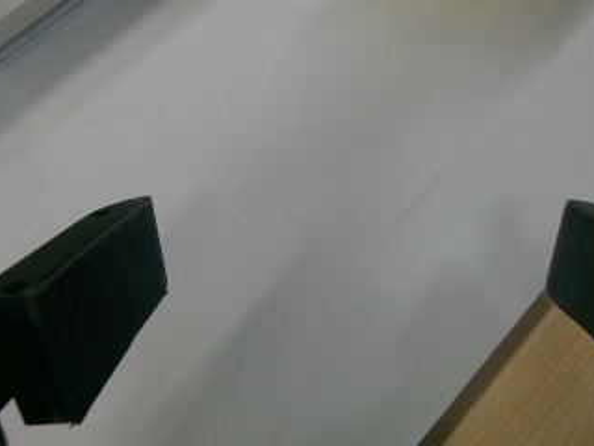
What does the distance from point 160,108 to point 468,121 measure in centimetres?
12.3

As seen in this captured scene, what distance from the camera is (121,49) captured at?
7.72 inches

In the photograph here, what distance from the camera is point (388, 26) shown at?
0.533 ft

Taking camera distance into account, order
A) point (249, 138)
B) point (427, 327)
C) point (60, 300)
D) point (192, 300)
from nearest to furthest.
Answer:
point (60, 300) < point (427, 327) < point (192, 300) < point (249, 138)

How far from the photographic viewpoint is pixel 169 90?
0.177 m

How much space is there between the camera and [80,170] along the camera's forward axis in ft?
0.558

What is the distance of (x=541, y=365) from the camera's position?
0.114 m

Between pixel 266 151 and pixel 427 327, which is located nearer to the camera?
pixel 427 327

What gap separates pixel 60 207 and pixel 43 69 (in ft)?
0.274

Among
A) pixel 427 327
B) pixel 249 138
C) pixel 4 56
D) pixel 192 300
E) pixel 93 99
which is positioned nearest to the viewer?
pixel 427 327

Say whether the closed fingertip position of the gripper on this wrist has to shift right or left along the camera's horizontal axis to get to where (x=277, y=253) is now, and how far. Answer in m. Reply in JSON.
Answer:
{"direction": "left", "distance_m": 0.025}

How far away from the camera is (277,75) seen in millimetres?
166

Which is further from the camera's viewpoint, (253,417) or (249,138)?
(249,138)

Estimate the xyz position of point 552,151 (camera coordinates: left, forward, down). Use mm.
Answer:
(-83, 124, -23)

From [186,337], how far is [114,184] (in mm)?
71

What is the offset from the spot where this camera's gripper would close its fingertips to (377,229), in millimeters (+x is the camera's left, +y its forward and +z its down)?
(-7, 17, 0)

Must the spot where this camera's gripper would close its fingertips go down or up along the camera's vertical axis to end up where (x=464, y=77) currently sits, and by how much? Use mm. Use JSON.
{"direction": "up", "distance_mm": 56}

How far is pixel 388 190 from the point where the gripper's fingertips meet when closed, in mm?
28

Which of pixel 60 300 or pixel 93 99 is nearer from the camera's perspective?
pixel 60 300

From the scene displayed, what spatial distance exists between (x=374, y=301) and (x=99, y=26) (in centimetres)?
19.2

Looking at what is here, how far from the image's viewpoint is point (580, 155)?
121 millimetres

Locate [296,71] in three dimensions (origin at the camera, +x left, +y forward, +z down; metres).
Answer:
(0.000, 0.164, -0.062)

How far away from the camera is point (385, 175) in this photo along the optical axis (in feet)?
0.444

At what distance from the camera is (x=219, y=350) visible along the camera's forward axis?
12.5cm

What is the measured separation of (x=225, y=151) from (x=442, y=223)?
0.276 ft

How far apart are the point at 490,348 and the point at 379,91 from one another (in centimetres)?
9.7

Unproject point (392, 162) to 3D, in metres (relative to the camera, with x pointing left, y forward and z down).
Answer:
(-0.033, 0.136, -0.021)
